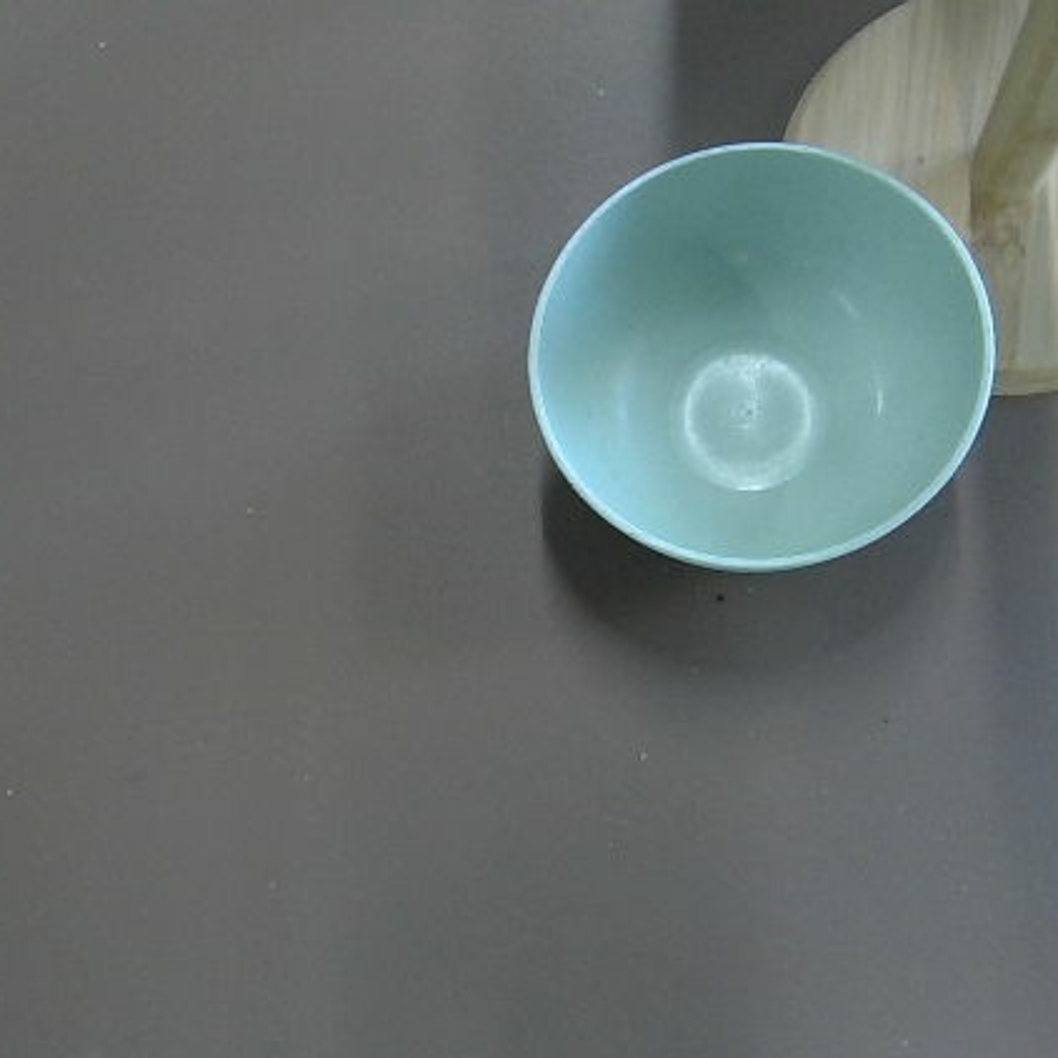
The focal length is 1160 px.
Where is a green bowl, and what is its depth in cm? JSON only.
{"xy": [764, 343], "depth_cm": 38.9}
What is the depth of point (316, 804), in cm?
39.0
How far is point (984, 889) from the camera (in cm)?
35.3
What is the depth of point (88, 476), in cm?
42.9
